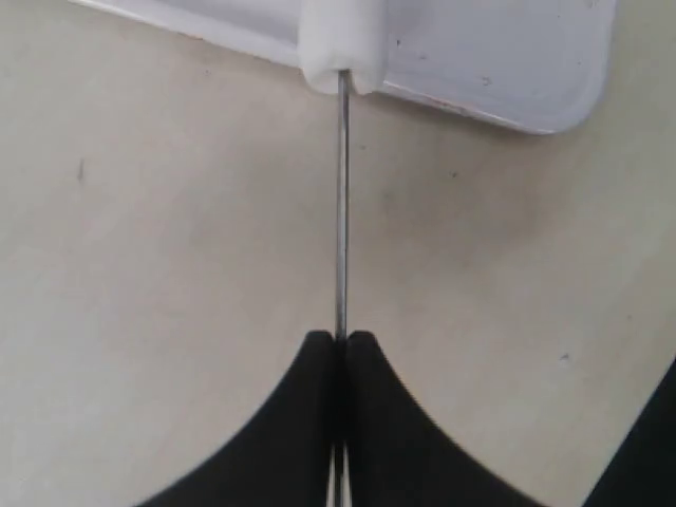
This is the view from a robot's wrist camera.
### Give the 3D distance separating the tray near (x=507, y=74) and the point at (x=229, y=277). Report lengths in cm. Number only.
12.9

### Please report the distance between the lens and the point at (x=90, y=296). Report lengths in cm. Number only.
15.7

### So how far away from us is the tray near (x=507, y=74) in this picture? Report lengths in cm. Number only.
20.1

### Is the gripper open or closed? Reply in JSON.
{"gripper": "closed"}

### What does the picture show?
Dark gripper fingers are on a thin metal rod with a white roller-like end, which rests at the edge of a white tray on a pale, marked surface.

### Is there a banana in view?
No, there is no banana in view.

